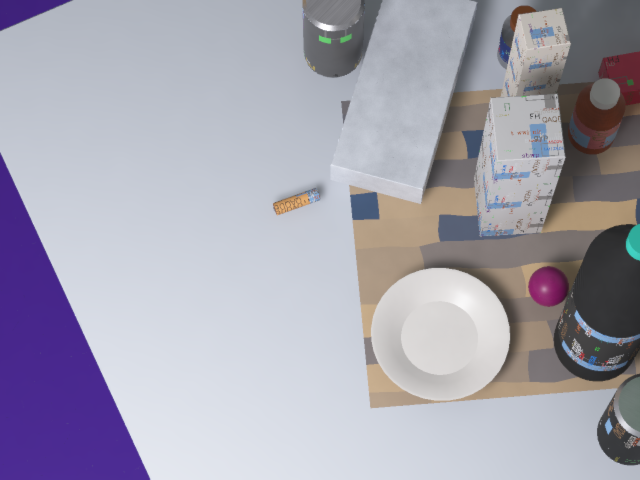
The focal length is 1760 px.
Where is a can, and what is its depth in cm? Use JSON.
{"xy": [333, 35], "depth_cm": 186.0}
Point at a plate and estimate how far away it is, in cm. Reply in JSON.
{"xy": [440, 334], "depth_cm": 185.3}
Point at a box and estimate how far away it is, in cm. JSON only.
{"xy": [403, 96], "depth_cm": 190.6}
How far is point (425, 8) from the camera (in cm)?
194.3
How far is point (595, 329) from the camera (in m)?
1.693
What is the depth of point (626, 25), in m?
1.983
